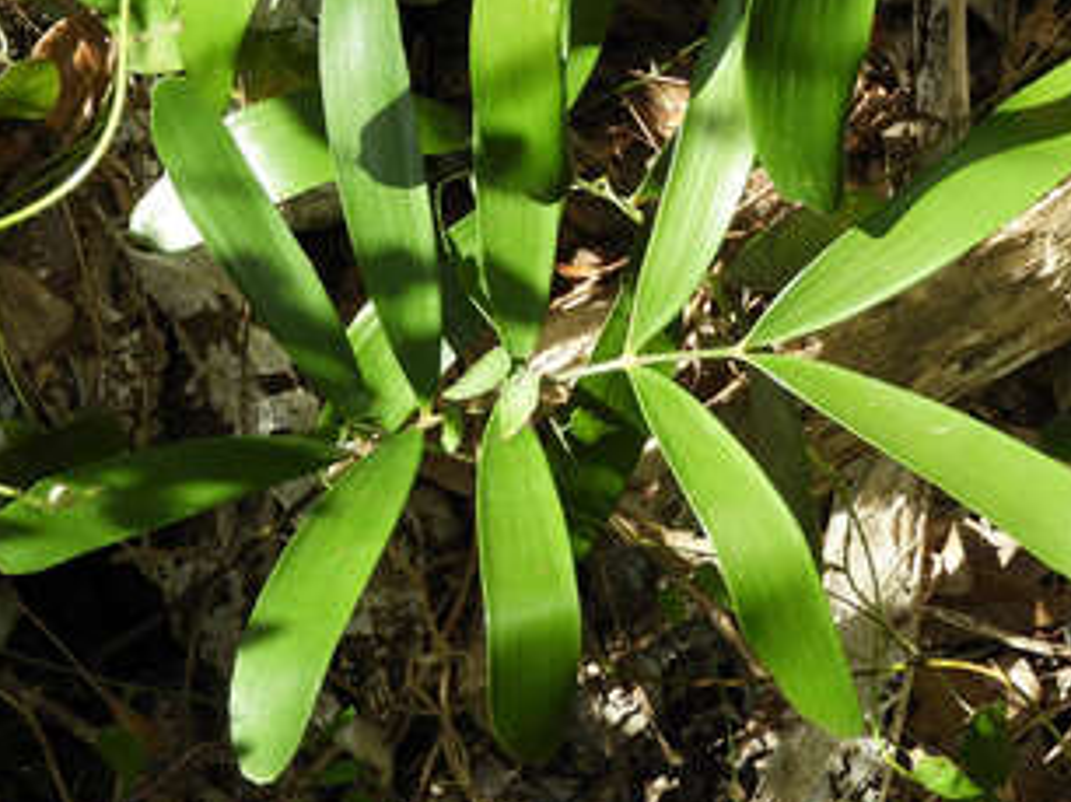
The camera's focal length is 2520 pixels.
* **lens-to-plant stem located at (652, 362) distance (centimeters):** 68
